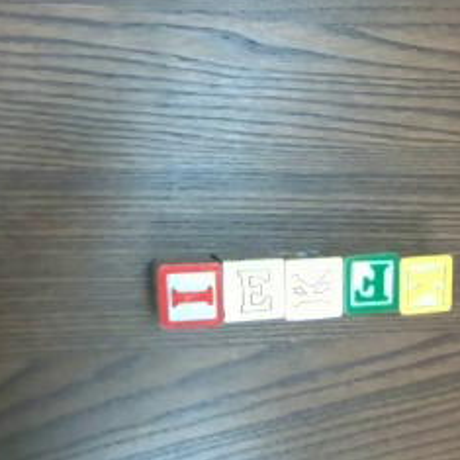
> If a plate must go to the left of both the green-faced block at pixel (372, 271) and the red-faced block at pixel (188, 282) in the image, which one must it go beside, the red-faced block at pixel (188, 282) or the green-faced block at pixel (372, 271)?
the red-faced block
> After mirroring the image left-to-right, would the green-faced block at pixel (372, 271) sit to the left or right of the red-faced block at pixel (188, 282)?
left
